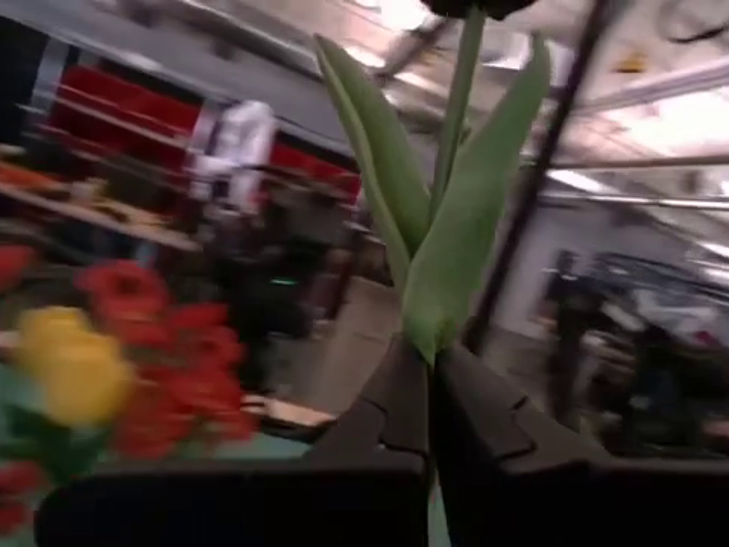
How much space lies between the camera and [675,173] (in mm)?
4609

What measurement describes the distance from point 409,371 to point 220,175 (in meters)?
3.54

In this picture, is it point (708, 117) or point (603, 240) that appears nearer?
point (708, 117)

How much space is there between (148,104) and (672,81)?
3.96 m

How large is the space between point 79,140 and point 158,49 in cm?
102.7

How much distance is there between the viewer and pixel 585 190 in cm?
509.3

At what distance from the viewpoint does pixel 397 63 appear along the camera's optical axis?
4364 millimetres

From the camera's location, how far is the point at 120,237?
3161 millimetres

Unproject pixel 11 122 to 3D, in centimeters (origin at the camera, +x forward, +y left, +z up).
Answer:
(373.8, 259.9, 111.5)

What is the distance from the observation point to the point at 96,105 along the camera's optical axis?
12.095ft

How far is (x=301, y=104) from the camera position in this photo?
4.21 meters

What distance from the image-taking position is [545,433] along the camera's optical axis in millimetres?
63

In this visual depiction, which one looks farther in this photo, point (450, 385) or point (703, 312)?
point (703, 312)

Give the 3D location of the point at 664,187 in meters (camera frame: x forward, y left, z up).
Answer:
(4.615, -2.915, 0.835)

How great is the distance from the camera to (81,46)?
12.921 ft

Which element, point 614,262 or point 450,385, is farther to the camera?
point 614,262

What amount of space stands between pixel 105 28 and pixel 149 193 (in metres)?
1.69

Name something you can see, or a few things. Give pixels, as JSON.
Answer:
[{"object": "green stem", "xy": [459, 101]}]
